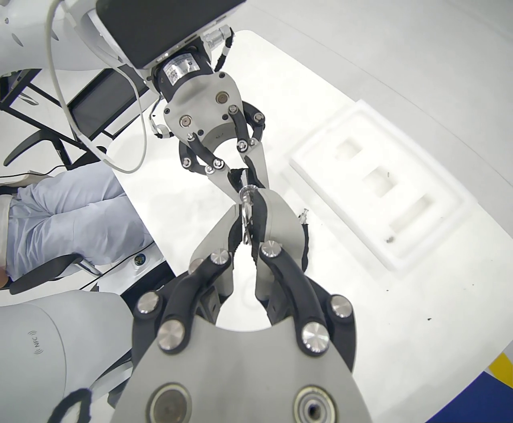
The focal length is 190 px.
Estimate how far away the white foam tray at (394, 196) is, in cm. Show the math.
Real span ≈ 21.9 cm
Opposite edges: (342, 219), (419, 147)
Apparent span = √((419 − 342)² + (219 − 147)²) = 105 px
Depth = focal length × real span / apparent span = 190 × 21.9 / 105 = 39.6 cm
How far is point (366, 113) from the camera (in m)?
0.406
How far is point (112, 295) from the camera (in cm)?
46.5
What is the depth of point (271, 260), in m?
0.082
